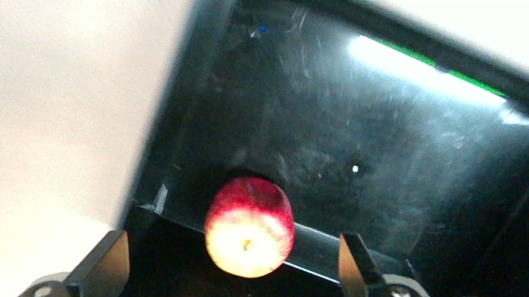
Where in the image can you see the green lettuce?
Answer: Not in view
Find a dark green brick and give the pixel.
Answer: Not in this picture
Where in the image can you see an apple?
Answer: [248, 225]
